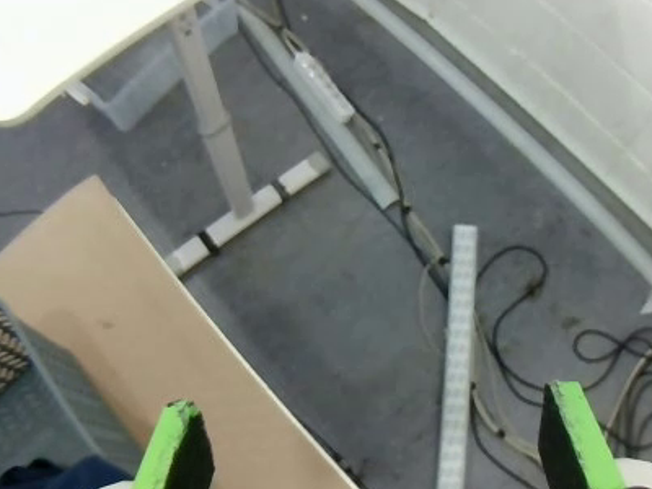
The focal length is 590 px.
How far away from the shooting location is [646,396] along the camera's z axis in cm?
131.3

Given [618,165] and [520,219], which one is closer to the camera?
[618,165]

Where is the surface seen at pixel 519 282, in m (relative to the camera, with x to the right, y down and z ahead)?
(0.485, 0.094, 1.435)

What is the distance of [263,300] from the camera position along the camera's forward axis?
145.7 centimetres

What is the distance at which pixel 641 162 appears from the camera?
50.97 inches

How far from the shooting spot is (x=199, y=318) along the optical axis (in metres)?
0.514

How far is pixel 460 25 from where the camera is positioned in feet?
5.107

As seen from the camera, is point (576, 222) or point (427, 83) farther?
point (427, 83)

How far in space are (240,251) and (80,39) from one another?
0.903 meters

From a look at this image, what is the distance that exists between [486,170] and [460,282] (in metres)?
0.340

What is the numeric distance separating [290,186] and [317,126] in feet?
0.679

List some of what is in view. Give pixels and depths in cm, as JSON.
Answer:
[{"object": "floor", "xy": [504, 297], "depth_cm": 142.4}]

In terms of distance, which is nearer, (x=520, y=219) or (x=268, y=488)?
(x=268, y=488)

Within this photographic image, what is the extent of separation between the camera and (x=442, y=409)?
4.352ft

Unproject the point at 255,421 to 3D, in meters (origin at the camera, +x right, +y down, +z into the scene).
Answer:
(-0.062, 0.148, 0.482)

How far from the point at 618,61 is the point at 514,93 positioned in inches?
16.57

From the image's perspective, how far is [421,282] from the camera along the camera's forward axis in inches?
57.21

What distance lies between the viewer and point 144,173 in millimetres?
1587
